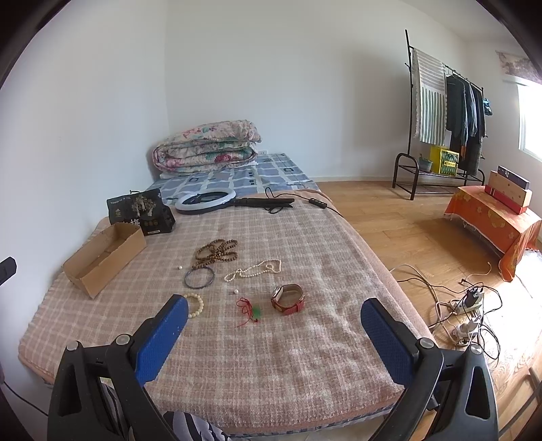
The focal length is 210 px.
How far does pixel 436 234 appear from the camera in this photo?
109.7 cm

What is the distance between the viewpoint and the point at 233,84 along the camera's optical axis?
1.429 metres

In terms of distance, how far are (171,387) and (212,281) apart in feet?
0.786

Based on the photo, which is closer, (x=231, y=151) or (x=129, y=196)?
(x=129, y=196)

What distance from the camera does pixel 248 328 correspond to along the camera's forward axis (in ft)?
1.053

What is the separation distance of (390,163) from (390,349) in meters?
2.419

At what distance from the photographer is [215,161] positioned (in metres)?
1.310

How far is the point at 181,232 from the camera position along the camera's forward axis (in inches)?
23.93

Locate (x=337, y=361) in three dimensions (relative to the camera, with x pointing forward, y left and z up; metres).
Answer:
(0.258, -0.096, -0.187)

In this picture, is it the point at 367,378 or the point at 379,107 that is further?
the point at 379,107

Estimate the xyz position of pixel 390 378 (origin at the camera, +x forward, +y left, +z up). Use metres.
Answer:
(0.214, -0.171, -0.208)

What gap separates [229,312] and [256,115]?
1.721m

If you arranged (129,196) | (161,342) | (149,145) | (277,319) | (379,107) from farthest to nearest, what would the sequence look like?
(379,107) → (149,145) → (129,196) → (277,319) → (161,342)

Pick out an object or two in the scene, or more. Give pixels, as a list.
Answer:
- power strip (468, 305)
- clothes rack (410, 101)
- cream bead bracelet (196, 304)
- dark bangle (199, 276)
- ring light (205, 200)
- pearl necklace (253, 270)

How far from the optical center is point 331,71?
1.439 m

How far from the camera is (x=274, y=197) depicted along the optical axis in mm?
791

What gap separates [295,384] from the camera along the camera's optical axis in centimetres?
23.3

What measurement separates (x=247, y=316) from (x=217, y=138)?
1194 millimetres
